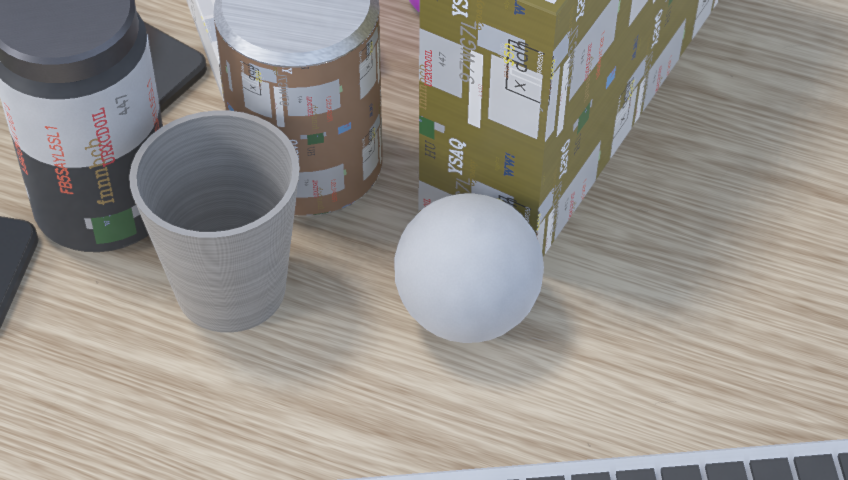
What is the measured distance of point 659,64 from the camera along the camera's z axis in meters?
0.835

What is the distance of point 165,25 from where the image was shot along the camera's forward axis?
0.883 metres

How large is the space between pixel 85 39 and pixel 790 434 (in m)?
0.348

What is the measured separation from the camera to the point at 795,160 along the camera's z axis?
824mm

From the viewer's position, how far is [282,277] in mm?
747

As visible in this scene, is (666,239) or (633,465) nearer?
(633,465)

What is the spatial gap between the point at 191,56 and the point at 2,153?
109mm

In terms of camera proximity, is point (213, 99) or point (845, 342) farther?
point (213, 99)

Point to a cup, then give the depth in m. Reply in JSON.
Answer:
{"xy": [217, 194], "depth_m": 0.760}

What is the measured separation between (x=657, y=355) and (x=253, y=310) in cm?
18.4

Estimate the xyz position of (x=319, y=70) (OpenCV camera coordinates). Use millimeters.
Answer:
(-46, -74, 720)

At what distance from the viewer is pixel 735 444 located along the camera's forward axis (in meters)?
0.720

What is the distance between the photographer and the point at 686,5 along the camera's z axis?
83.5cm

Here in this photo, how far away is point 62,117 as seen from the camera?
706 millimetres

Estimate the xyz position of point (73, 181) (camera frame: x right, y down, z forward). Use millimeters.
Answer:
(-157, -26, 738)

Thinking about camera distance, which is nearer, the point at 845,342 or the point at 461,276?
the point at 461,276

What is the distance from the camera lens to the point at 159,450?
717 millimetres
